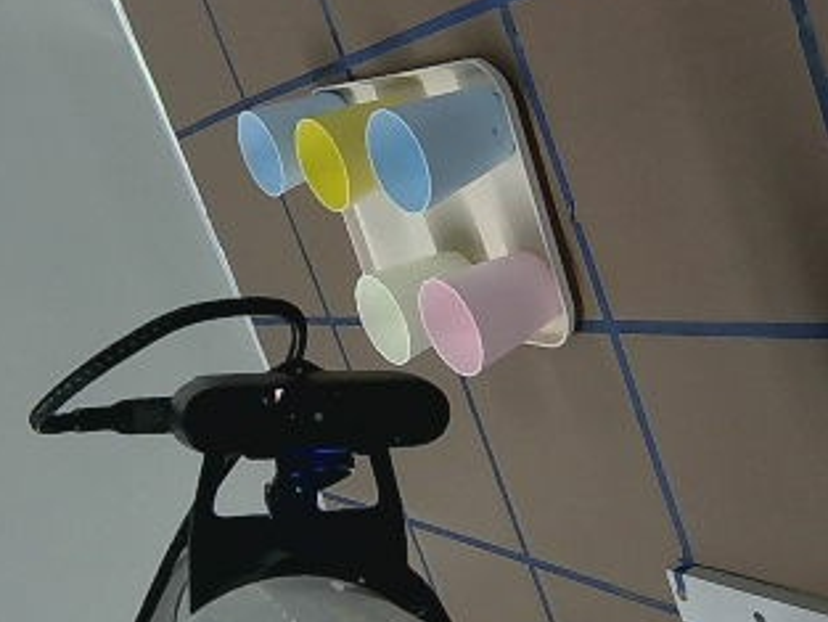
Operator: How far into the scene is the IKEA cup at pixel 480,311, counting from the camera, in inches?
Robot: Depth: 33.4 inches.
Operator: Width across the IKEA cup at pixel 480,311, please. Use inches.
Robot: My estimate is 2.5 inches.
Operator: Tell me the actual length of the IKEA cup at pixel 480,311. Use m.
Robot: 0.099 meters or so.
